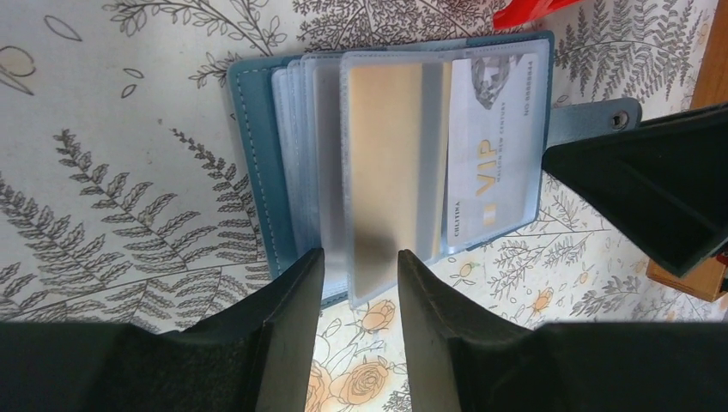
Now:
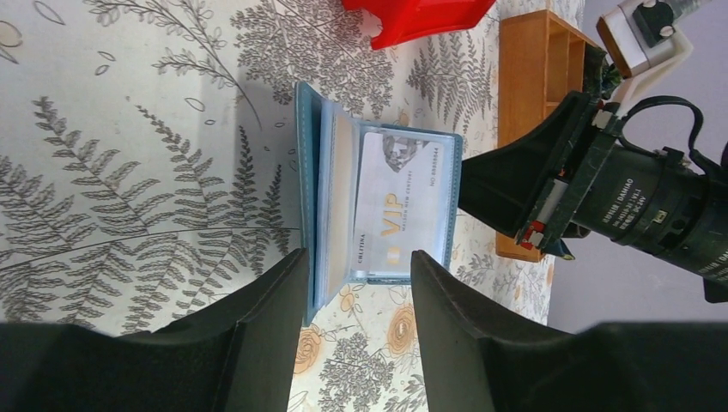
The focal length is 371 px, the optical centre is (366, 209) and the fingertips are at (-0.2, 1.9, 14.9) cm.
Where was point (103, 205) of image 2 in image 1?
[137, 242]
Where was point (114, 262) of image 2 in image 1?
[151, 299]
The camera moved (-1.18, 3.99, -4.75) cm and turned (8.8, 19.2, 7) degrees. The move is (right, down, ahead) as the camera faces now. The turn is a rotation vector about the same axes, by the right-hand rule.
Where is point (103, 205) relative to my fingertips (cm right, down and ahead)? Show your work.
Same point in image 1: (137, 242)
Lens distortion: small
With the camera's turn undone = (137, 242) rotated by (-8.8, -19.2, -7) degrees = (-93, 373)
Disparity in x = -93 − 103 = -196 px
Pixels from centre = -93 − 366 = -459 px
Depth = (focal length × move right − pixels from centre × move ahead) ÷ disparity = (371 × (-1.18) − (-459) × (-4.75)) ÷ (-196) = (-437.78 − 2180.25) ÷ (-196) = -2618.03 ÷ (-196) = 13.4 cm
Right of the camera = (x − centre x) × depth ÷ focal length = (103 − 366) × 13.4 ÷ 371 = -9.5 cm
Down from the camera = (y − centre y) × depth ÷ focal length = (205 − 209) × 13.4 ÷ 371 = -0.1 cm
Offset = (right, down, depth) − fingertips = (-9.5, -0.1, 13.4) − (-0.2, 1.9, 14.9) = (-9.3, -2.0, -1.5) cm
Between the fingers? no
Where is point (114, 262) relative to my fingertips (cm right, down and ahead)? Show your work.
Same point in image 1: (151, 299)
Lens distortion: small
With the camera's turn undone = (151, 299) rotated by (-8.8, -19.2, -7) degrees = (-67, 452)
Disparity in y = 452 − 262 = 190 px
Pixels from centre = 452 − 209 = 243 px
Depth = (focal length × move down − pixels from centre × move ahead) ÷ disparity = (371 × 3.99 − 243 × (-4.75)) ÷ 190 = (1480.29 − (-1154.25)) ÷ 190 = 2634.54 ÷ 190 = 13.9 cm
Right of the camera = (x − centre x) × depth ÷ focal length = (114 − 366) × 13.9 ÷ 371 = -9.4 cm
Down from the camera = (y − centre y) × depth ÷ focal length = (262 − 209) × 13.9 ÷ 371 = 2.0 cm
Offset = (right, down, depth) − fingertips = (-9.4, 2.0, 13.9) − (-0.2, 1.9, 14.9) = (-9.2, 0.1, -1.0) cm
Between the fingers? no
